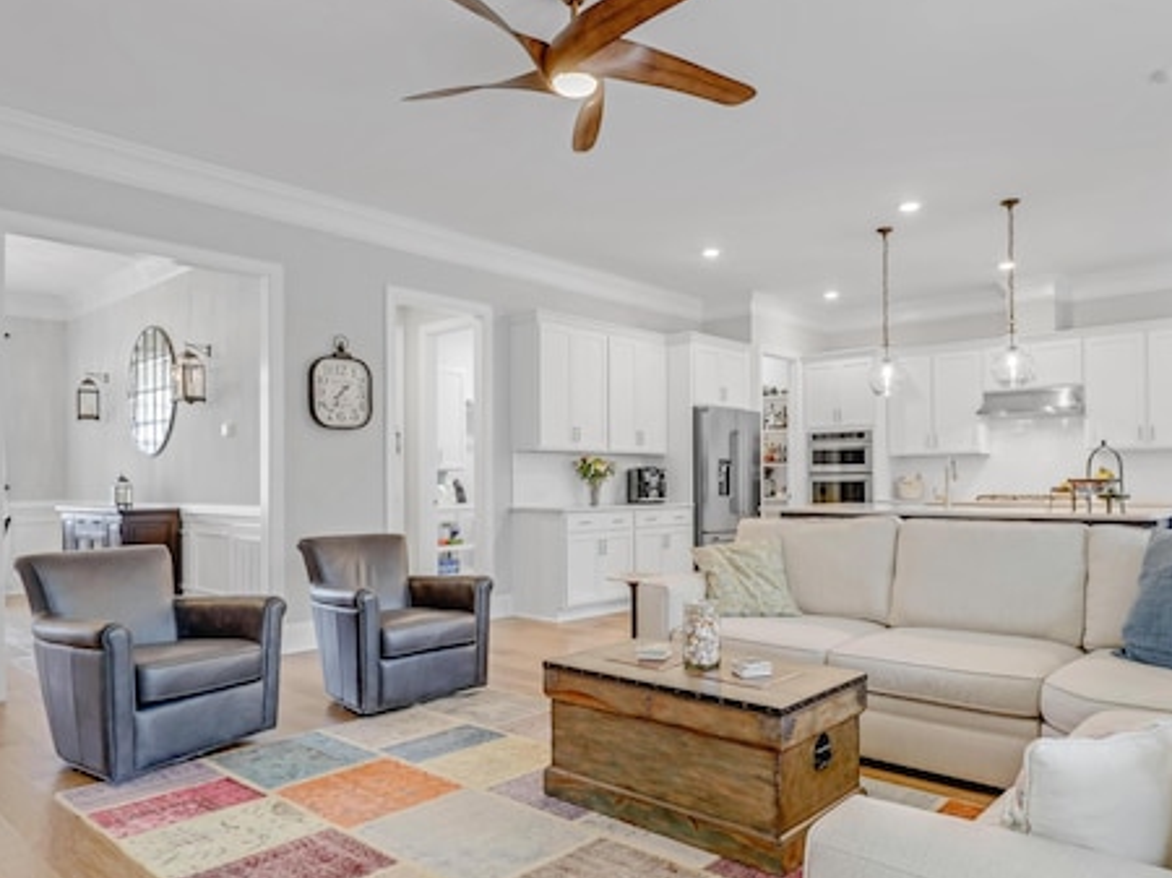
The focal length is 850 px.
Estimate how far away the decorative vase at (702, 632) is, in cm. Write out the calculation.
Endpoints: (702, 600), (701, 672)
True size: about 23.6 cm
Apparent size = sqrt((702 - 701)^2 + (672 - 600)^2) = 72 px
Distance = focal length * true size / apparent size = 850 * 23.6 / 72 = 278.6 cm
